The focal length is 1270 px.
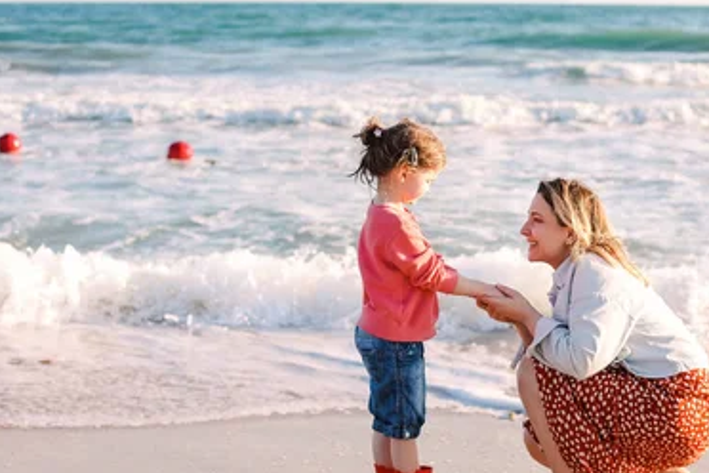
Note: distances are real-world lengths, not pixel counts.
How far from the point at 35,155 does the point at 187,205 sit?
353 centimetres

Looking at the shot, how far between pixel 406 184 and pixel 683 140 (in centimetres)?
1064

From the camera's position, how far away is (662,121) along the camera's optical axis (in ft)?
52.0

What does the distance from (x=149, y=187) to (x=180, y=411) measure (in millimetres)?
5699

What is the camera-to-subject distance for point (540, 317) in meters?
4.08

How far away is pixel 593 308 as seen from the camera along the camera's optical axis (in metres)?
3.87

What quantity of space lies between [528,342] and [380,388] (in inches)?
20.5

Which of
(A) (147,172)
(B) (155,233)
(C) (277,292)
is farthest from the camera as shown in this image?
(A) (147,172)

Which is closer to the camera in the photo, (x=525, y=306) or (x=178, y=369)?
(x=525, y=306)

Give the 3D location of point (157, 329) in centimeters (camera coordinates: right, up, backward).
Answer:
(-112, -53, -730)

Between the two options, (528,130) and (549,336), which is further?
(528,130)

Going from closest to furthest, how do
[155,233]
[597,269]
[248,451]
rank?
[597,269], [248,451], [155,233]

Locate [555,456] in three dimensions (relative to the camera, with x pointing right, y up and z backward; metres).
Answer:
(0.66, -0.72, -4.10)

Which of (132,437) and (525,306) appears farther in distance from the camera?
(132,437)

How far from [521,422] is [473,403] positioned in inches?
14.3

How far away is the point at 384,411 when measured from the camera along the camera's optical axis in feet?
13.7

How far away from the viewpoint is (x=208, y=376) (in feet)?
20.5

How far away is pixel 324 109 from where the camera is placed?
54.8 feet

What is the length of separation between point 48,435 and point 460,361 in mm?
2192

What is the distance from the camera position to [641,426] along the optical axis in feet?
13.1

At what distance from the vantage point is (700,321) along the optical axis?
721cm

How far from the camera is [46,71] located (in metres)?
22.3

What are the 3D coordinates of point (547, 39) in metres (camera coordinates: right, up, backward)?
(4.16, 4.24, -27.25)
